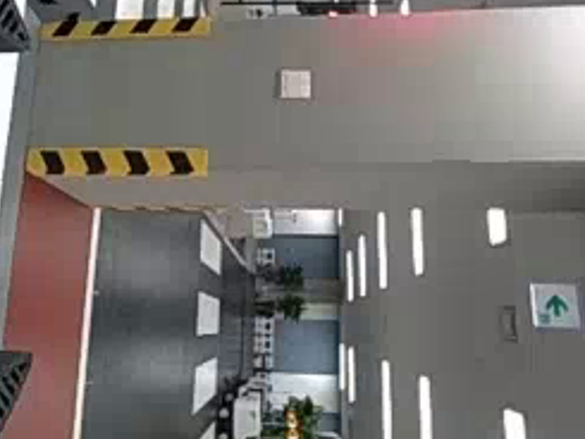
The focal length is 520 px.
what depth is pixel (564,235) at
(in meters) The camera is 3.208 m from pixel (564,235).
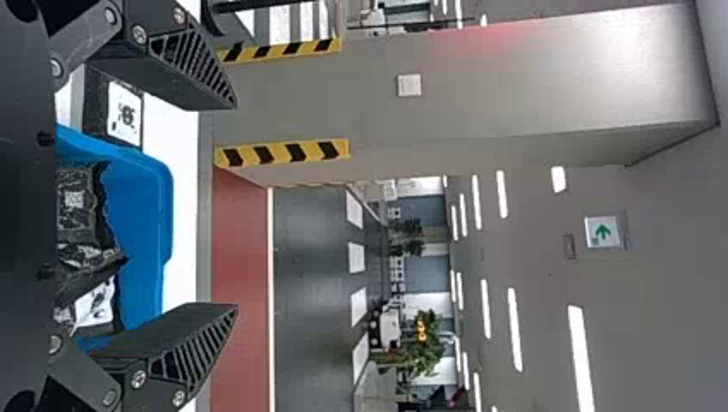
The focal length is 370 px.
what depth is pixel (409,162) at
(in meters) The camera is 2.377 m from pixel (409,162).
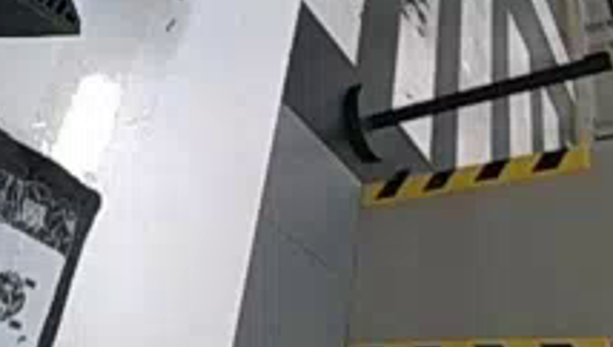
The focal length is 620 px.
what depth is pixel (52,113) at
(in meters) The camera is 0.362 m from pixel (52,113).
